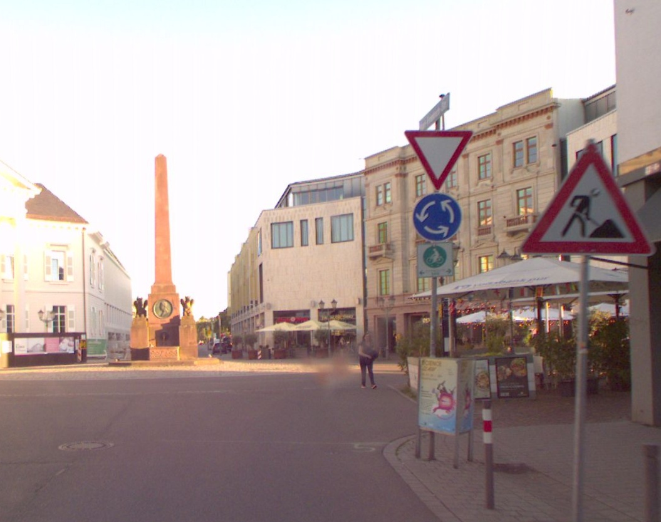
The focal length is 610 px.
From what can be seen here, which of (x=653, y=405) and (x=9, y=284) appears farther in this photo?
(x=9, y=284)

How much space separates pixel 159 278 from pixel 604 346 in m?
22.8

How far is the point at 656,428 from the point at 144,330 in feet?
83.3

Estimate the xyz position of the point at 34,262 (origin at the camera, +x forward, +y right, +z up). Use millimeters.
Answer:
(52492, -27608, 171)

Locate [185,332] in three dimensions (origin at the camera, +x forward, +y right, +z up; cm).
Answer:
(3149, -782, -372)

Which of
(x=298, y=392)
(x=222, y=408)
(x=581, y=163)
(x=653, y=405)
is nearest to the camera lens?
(x=581, y=163)

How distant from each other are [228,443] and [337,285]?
4978 cm

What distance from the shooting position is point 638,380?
11.1 metres

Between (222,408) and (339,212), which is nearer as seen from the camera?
(222,408)

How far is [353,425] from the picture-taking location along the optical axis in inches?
423

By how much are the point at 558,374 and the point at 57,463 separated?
38.2ft

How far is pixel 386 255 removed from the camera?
2123 inches

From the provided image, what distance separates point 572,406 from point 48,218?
52.2m

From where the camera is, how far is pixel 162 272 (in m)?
32.5

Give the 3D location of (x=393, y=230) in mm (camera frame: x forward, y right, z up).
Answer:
(54603, 4621, 2340)

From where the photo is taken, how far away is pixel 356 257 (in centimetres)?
5765

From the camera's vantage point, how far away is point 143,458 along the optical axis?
708 centimetres

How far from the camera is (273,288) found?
59.7m

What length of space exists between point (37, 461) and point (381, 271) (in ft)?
163

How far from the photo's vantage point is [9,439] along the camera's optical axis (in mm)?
8140

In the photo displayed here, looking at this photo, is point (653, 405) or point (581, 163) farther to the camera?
point (653, 405)

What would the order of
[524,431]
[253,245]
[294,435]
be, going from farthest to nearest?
[253,245], [524,431], [294,435]

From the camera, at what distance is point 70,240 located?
55.3m
